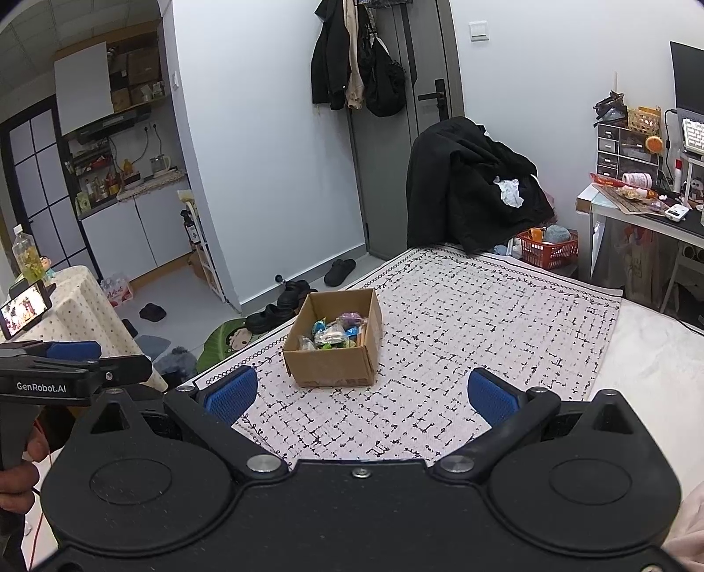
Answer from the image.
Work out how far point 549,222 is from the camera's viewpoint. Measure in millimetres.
Roughly 996mm from the viewpoint.
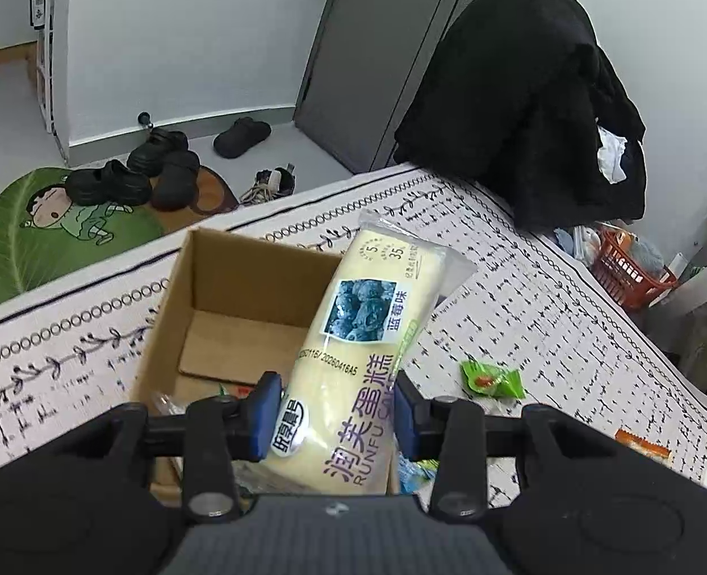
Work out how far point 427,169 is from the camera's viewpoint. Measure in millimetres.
Roughly 646mm from the viewpoint.
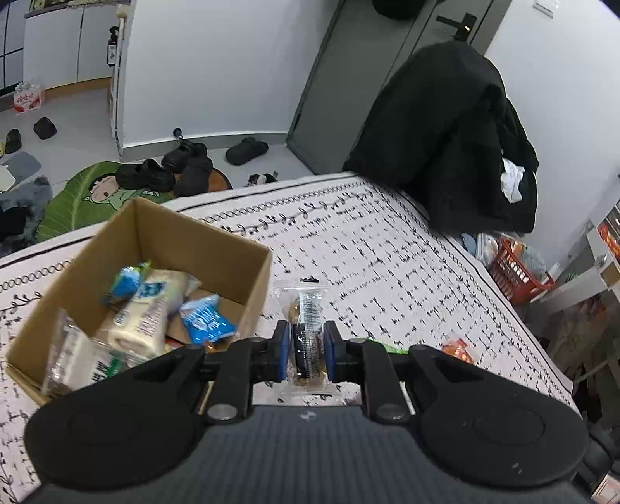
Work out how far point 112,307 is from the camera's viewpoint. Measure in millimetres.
Roughly 233mm from the viewpoint.
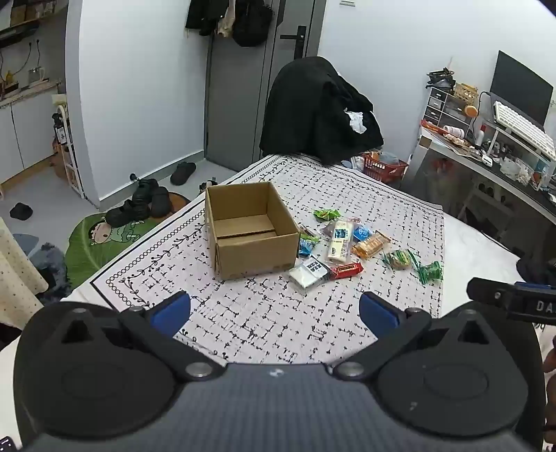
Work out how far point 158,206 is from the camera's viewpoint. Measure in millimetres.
Roughly 1289mm from the viewpoint.
